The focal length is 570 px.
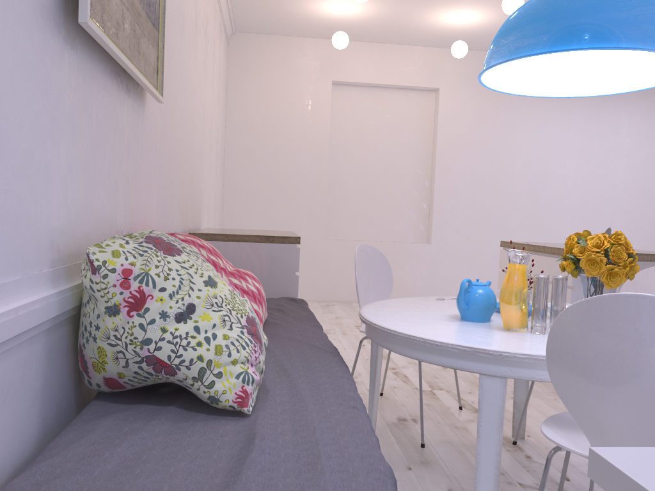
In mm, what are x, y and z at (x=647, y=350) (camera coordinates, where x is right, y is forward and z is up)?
(674, 1197, -221)

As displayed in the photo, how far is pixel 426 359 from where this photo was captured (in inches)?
66.8

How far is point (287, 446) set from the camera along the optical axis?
121 cm

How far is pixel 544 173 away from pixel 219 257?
5.41 metres

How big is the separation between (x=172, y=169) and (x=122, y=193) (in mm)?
1011

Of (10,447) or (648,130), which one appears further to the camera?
(648,130)

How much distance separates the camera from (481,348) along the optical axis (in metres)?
1.57

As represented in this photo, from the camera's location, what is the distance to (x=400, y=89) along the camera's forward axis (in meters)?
6.55

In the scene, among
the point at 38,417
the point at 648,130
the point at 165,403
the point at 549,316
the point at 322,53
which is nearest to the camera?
the point at 38,417

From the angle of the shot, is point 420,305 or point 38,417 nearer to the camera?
point 38,417

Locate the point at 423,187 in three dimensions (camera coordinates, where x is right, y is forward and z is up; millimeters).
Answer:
(1120, 6642, 678)

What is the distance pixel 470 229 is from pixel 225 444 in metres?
5.73

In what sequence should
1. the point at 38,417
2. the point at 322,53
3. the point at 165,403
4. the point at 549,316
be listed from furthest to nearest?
the point at 322,53
the point at 549,316
the point at 165,403
the point at 38,417

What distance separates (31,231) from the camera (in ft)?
3.95

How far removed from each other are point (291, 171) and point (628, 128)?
402cm

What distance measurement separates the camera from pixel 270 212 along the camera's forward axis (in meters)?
6.34

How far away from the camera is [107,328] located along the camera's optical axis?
1.35 metres

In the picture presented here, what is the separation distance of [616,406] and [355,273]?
1519mm

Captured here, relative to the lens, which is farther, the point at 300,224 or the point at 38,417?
the point at 300,224

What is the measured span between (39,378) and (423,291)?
18.3 ft

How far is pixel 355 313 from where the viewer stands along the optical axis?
5718mm

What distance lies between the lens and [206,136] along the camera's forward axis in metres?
4.42

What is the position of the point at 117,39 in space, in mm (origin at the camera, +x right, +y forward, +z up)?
(-583, 1573, 570)
